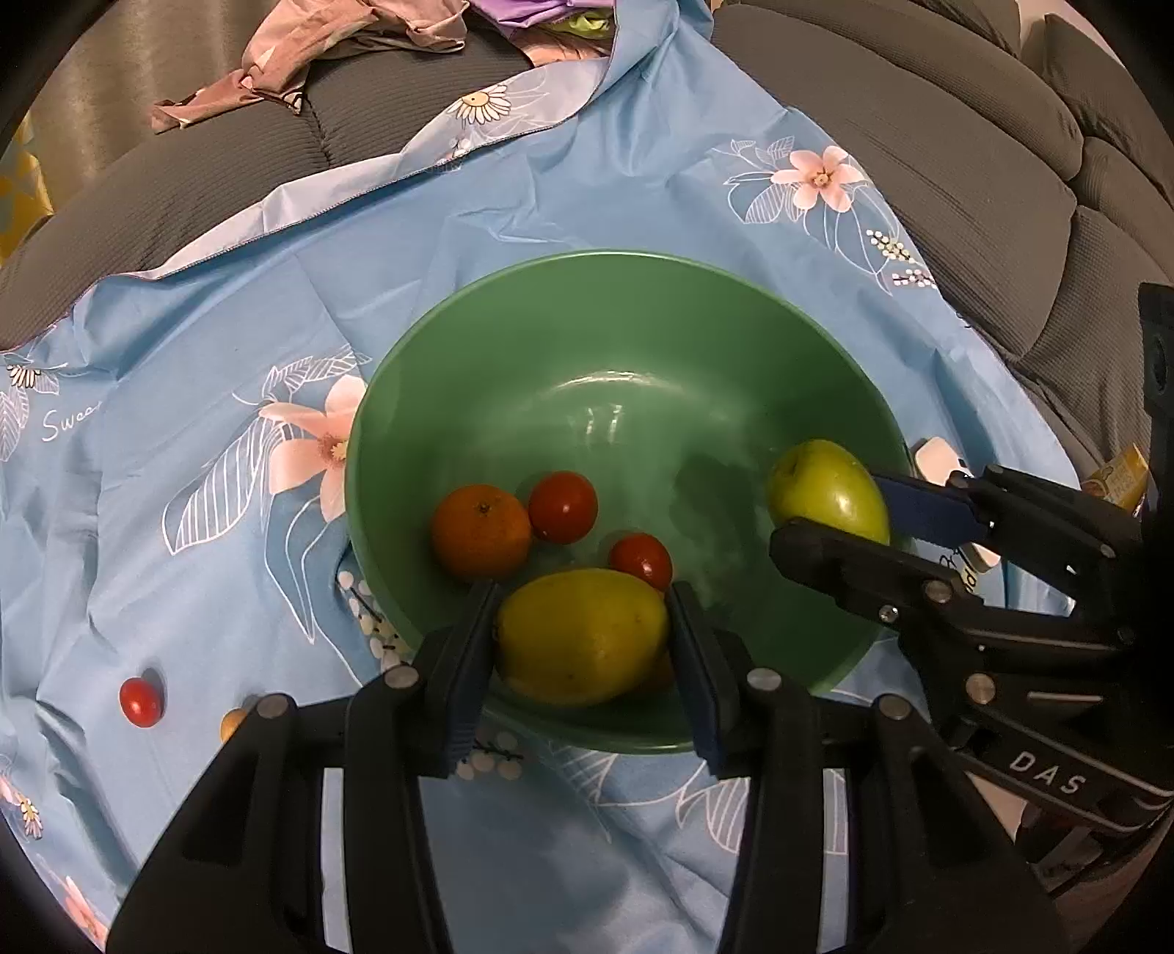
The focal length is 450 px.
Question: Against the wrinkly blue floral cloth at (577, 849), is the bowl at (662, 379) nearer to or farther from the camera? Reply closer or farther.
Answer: farther

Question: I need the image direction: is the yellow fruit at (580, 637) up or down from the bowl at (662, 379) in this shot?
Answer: down

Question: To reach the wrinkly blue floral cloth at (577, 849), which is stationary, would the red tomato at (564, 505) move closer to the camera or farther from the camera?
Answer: closer

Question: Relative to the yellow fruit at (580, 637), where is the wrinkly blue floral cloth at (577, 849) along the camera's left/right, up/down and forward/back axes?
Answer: left 2 mm, down 87 mm and forward 18 mm

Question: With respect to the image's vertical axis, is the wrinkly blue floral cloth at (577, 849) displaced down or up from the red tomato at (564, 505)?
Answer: down

